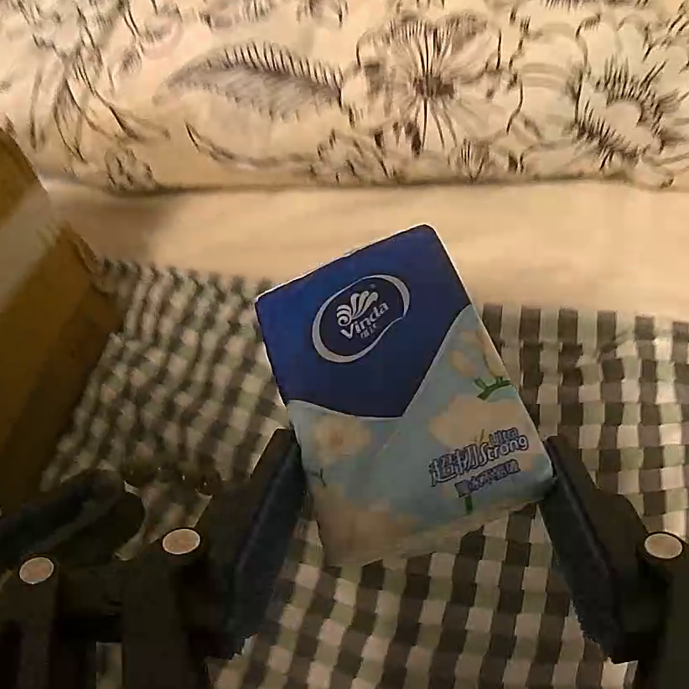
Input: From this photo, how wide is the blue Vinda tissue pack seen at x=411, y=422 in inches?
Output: 1.9
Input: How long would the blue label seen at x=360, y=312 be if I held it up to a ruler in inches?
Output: 1.0
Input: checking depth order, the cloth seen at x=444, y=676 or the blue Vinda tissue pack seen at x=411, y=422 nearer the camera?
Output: blue Vinda tissue pack
